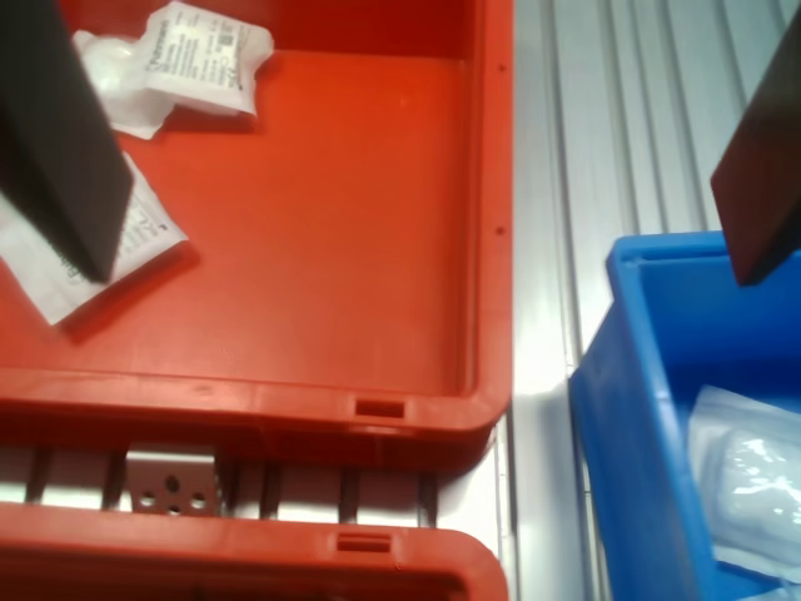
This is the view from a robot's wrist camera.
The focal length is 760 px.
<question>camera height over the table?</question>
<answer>39.2cm.</answer>
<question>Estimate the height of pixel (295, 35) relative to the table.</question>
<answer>1.6cm.</answer>
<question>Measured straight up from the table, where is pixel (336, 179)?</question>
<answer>0.0cm.</answer>
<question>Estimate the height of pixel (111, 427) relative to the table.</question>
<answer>4.5cm.</answer>
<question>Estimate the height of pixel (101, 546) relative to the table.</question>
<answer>7.7cm.</answer>
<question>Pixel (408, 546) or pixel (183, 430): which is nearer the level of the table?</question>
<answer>Pixel (183, 430).</answer>
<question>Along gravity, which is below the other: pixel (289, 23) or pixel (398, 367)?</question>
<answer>Pixel (398, 367).</answer>
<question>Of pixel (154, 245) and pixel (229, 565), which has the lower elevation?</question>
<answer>Pixel (154, 245).</answer>
